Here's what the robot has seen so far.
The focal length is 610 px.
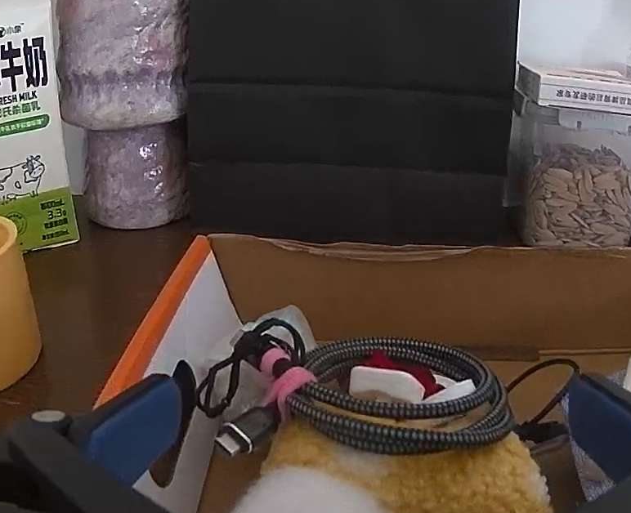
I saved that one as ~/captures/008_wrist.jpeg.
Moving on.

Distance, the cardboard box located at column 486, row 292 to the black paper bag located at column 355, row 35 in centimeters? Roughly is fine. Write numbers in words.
twenty-two centimetres
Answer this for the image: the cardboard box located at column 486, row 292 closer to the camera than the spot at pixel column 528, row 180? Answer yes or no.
yes
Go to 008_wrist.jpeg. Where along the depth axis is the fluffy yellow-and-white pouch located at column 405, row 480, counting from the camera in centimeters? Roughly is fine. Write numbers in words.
nineteen centimetres
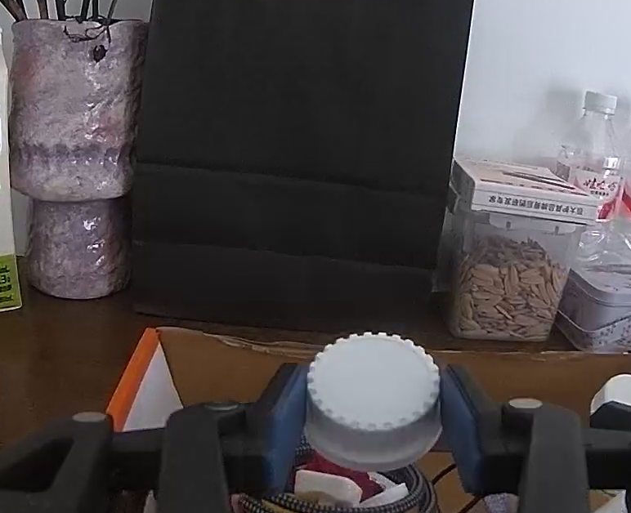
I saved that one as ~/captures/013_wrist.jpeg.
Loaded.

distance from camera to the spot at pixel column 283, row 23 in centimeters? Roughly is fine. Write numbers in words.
forty-four centimetres
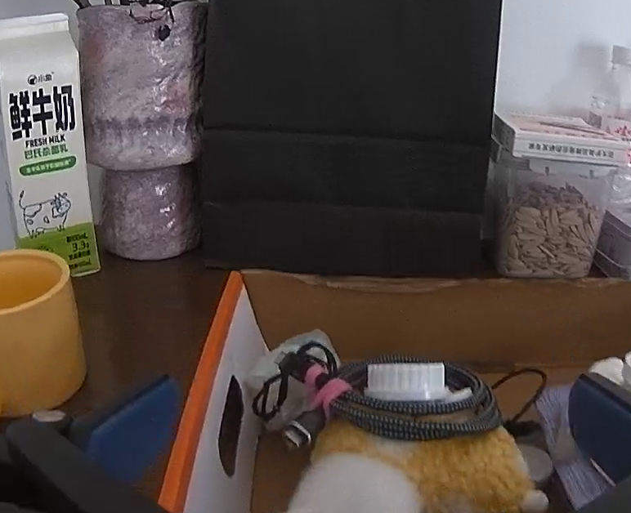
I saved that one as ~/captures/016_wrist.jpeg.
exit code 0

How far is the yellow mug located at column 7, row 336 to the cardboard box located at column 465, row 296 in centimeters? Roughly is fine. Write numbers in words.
twenty-eight centimetres
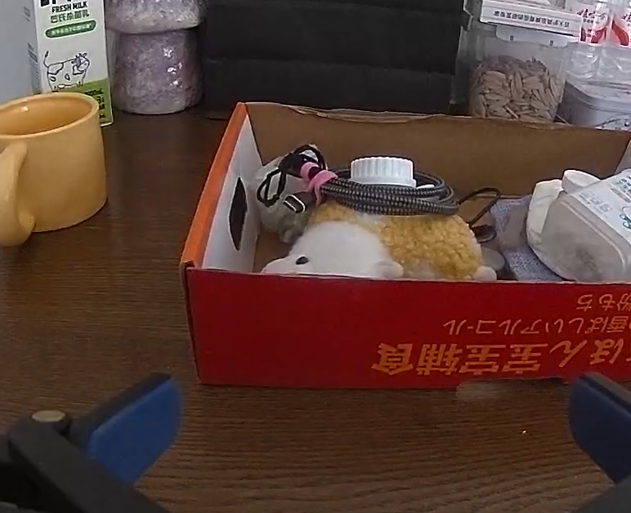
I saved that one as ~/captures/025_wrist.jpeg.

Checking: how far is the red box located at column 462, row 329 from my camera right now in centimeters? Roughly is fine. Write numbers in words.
twenty-seven centimetres
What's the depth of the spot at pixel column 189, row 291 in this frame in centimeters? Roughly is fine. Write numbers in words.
twenty-six centimetres
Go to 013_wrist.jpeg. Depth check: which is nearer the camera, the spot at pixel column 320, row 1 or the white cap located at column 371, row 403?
the white cap located at column 371, row 403
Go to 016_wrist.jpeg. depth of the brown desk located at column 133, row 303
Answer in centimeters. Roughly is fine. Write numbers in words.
forty-nine centimetres
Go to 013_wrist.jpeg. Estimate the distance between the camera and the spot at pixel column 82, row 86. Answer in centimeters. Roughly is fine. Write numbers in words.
forty-four centimetres
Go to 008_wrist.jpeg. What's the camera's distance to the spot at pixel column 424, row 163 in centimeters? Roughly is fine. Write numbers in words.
forty-six centimetres
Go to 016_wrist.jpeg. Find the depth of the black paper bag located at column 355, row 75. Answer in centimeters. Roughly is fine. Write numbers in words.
fifty centimetres
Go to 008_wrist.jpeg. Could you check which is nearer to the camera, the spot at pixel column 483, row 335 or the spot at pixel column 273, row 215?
the spot at pixel column 483, row 335
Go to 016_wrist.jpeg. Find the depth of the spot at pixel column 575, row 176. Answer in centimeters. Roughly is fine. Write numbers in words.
fifty centimetres
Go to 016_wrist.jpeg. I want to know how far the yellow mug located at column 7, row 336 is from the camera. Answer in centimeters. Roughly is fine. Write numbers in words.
thirty-two centimetres
